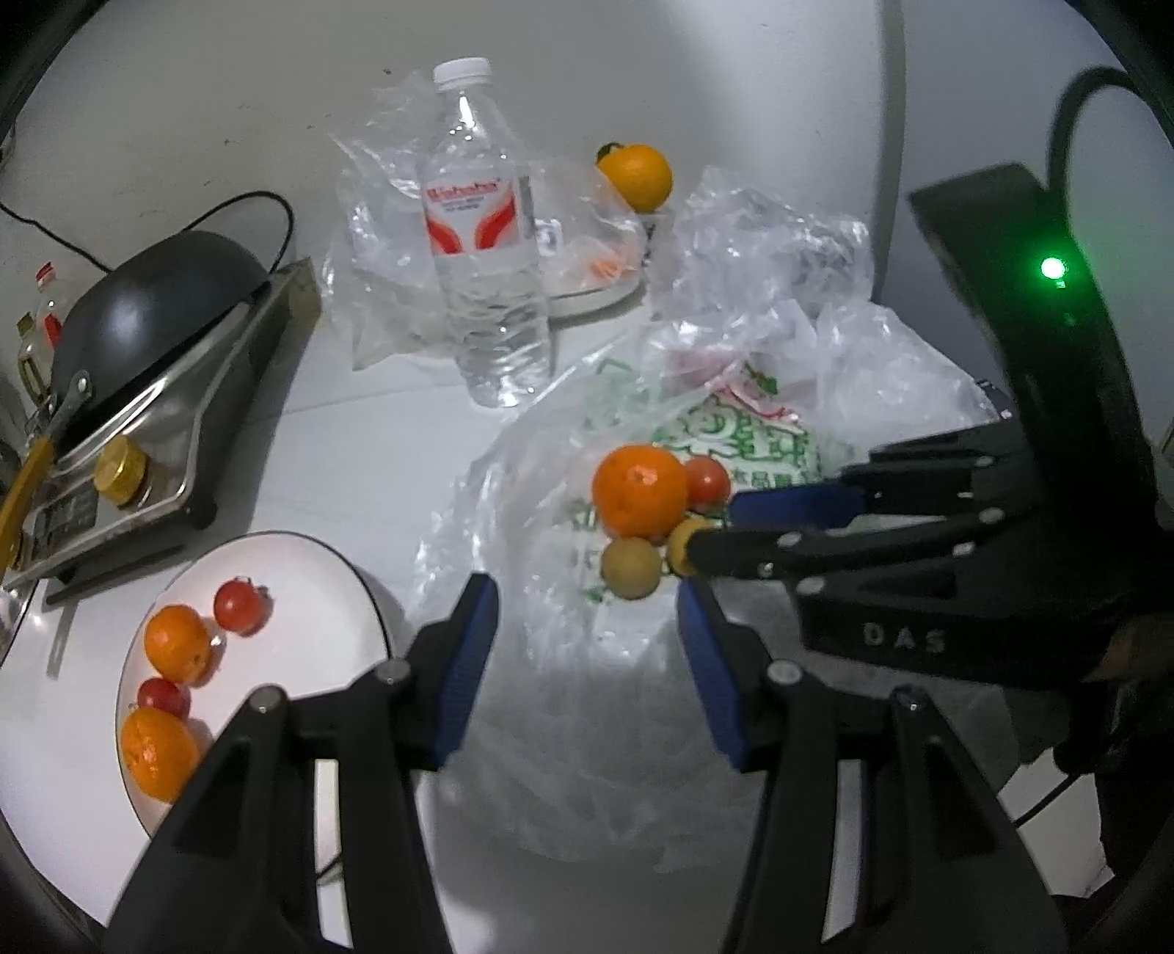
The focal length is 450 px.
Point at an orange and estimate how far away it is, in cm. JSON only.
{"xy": [637, 488], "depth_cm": 18.8}
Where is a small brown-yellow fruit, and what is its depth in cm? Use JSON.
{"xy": [629, 564], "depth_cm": 17.9}
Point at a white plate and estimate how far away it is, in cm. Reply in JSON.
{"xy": [323, 634], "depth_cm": 17.2}
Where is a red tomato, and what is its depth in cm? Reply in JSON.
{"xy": [238, 607], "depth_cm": 16.0}
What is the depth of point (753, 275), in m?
0.241
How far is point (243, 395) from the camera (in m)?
0.311
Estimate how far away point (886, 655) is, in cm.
7.5
